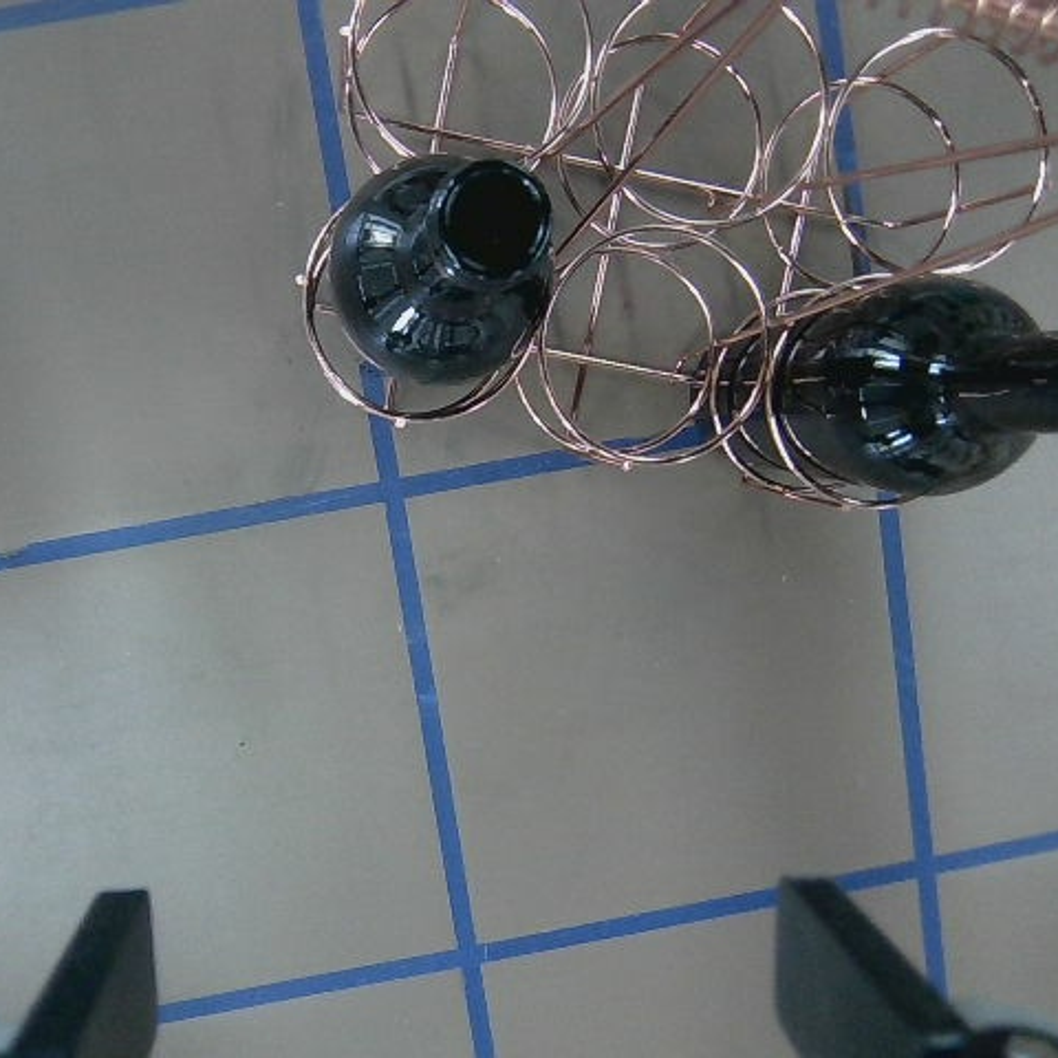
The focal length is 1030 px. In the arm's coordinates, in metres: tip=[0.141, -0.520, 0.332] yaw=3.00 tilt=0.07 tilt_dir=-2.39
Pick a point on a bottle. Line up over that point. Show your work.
Bottle: pixel (444, 247)
Where the gripper would land: (377, 613)
Offset right in the picture ≈ 0.009 m
Offset up in the picture ≈ 0.116 m
Picture right, in the arm's axes = (cos(yaw), sin(yaw)) = (cos(3.00), sin(3.00)) = (-0.990, 0.141)
Picture up, in the arm's axes = (-sin(yaw), cos(yaw)) = (-0.141, -0.990)
Move = offset right × picture right + offset up × picture up = 0.009 × (-0.990, 0.141) + 0.116 × (-0.141, -0.990) = (-0.025, -0.114) m
New position = tip + move = (0.141, -0.520) + (-0.025, -0.114) = (0.116, -0.634) m
Length of the move = √((-0.025)² + (-0.114)²) = 0.117 m
Lined up to begin with (within 0.02 m)? 0.117 ≥ 0.02, so no
